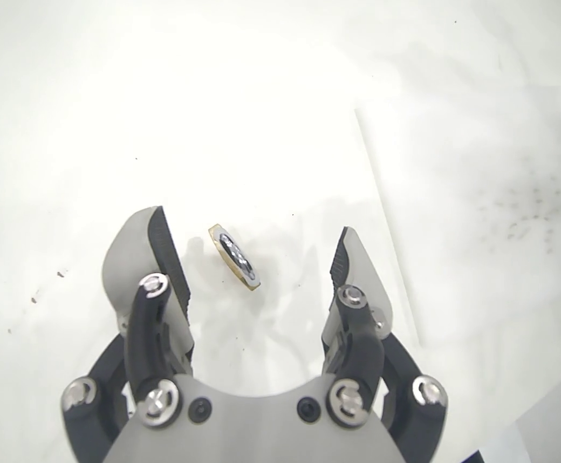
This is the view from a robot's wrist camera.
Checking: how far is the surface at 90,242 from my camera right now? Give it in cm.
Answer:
That's 16.2 centimetres.
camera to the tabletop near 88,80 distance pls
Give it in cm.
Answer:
It's 17.2 centimetres away.
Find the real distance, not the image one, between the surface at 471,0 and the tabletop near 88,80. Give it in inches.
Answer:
About 14.6 inches.
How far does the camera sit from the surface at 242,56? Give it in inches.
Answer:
That's 7.8 inches.
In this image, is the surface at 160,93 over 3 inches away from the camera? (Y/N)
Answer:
Y.
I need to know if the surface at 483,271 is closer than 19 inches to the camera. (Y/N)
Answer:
Y.
